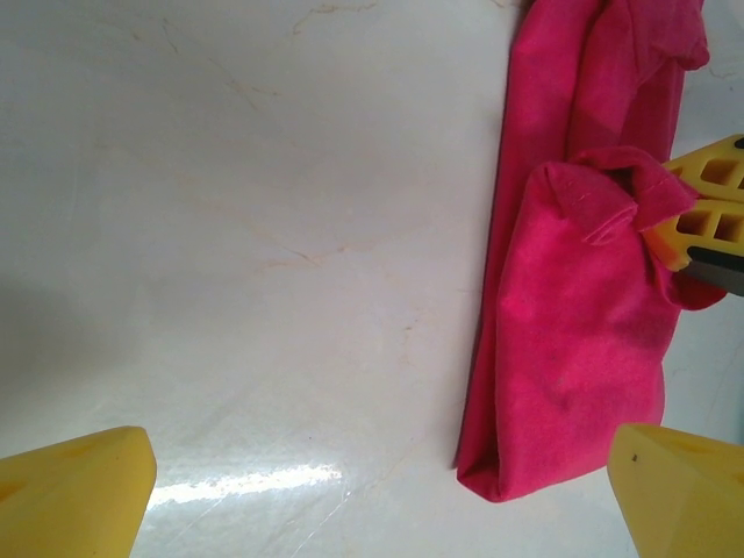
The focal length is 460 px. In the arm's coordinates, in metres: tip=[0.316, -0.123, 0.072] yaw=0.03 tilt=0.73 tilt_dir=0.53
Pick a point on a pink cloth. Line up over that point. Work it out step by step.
Pink cloth: pixel (579, 319)
Where the gripper would land: (266, 379)
Error right in the picture: about 0.133 m
Error up in the picture: about 0.004 m
Picture right, in the arm's axes = (cos(yaw), sin(yaw)) = (cos(0.03), sin(0.03)) = (1.000, 0.030)
Picture up, in the arm's axes = (-sin(yaw), cos(yaw)) = (-0.030, 1.000)
Move = error right * picture right + error up * picture up = 0.133 * (1.000, 0.030) + 0.004 * (-0.030, 1.000) = (0.133, 0.008) m
Goal = tip + move = (0.316, -0.123) + (0.133, 0.008) = (0.449, -0.115) m
Length of the move = sqrt(0.133^2 + 0.008^2) = 0.133 m
Lined up before moving (within 0.02 m)? 0.133 >= 0.02, so no
